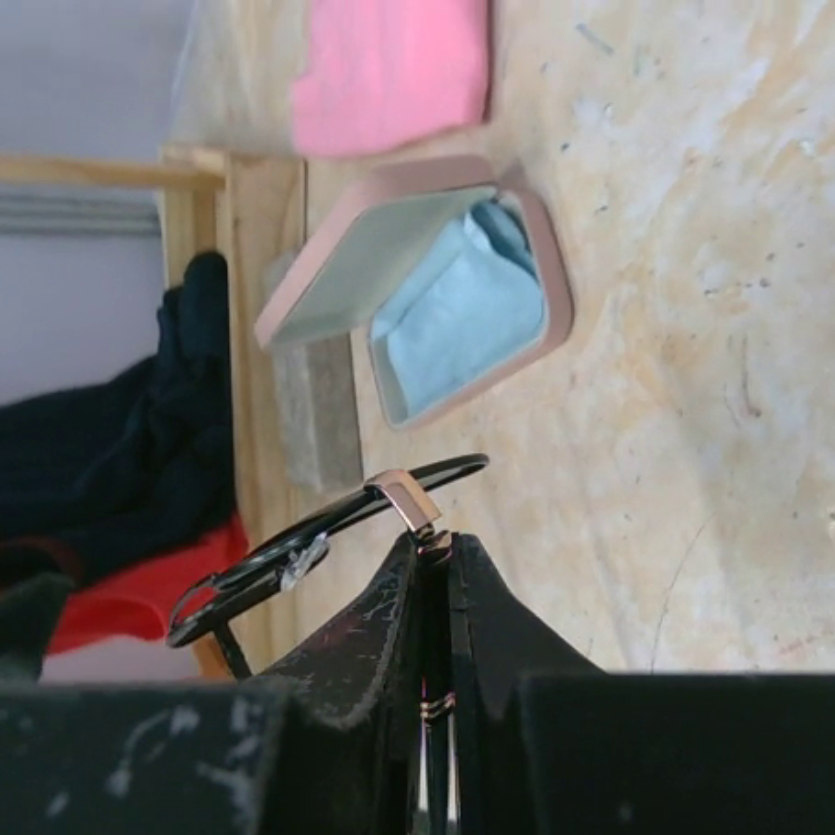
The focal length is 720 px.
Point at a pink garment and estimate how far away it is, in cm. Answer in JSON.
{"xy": [395, 77], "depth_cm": 35.1}
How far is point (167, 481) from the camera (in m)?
0.57
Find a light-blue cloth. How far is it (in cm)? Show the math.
Pixel: (468, 307)
Endpoints: (422, 259), (493, 368)
Size in the image = sqrt((493 - 422)^2 + (368 - 259)^2) = 130 px
Real size ≈ 6.2 cm
Distance = focal length * real size / size in the image = 720 * 6.2 / 130 = 34.3 cm
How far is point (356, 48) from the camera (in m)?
0.38
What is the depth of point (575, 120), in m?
0.28
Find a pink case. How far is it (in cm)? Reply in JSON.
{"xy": [391, 215], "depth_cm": 28.0}
